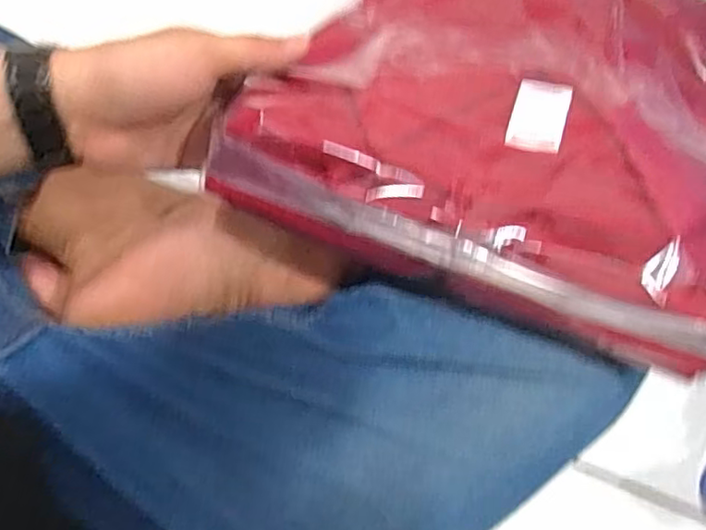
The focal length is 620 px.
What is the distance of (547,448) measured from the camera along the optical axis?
0.34m

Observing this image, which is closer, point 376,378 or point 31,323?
point 376,378

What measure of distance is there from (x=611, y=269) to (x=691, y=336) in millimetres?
52

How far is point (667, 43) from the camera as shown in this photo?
0.44 m

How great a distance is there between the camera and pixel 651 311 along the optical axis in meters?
0.29

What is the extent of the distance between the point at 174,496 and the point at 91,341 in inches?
4.12

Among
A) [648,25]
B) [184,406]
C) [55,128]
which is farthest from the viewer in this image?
[648,25]

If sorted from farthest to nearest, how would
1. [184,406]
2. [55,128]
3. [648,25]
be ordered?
[648,25], [184,406], [55,128]

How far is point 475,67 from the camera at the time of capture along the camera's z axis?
0.38m

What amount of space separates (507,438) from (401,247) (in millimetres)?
122

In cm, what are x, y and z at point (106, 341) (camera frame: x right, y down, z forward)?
(-14.1, 4.4, 38.9)

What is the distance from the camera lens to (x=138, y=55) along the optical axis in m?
0.32

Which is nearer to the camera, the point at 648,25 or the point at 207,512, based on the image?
the point at 207,512

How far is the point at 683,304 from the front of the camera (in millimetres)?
283

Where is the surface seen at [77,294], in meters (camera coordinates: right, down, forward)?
(-0.165, 0.017, 0.407)

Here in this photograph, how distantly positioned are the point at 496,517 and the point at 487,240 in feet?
0.57

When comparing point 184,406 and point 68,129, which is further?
point 184,406

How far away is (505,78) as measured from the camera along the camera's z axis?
1.205 ft

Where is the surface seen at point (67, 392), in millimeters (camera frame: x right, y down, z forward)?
(-153, 69, 367)

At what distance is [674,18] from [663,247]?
0.28 m

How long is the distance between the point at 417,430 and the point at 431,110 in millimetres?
175

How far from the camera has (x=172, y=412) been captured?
0.36 metres

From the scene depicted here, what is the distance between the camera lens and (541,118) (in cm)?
33.8
